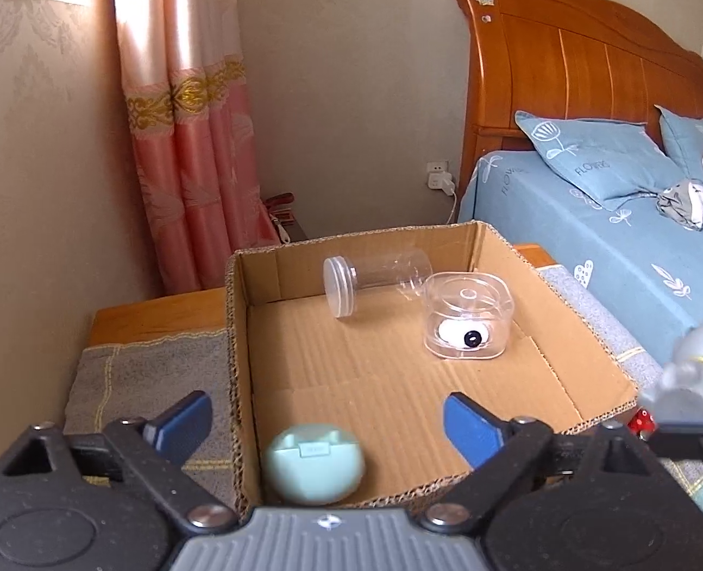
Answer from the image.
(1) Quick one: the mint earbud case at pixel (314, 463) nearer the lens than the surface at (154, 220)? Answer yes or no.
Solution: yes
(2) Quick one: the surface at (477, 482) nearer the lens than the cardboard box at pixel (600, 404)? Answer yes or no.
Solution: yes
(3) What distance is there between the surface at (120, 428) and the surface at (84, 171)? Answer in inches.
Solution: 17.5 in
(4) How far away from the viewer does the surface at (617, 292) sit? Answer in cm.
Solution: 72.3 cm
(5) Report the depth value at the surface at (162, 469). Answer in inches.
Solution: 2.8 in
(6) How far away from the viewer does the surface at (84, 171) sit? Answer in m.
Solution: 0.398 m
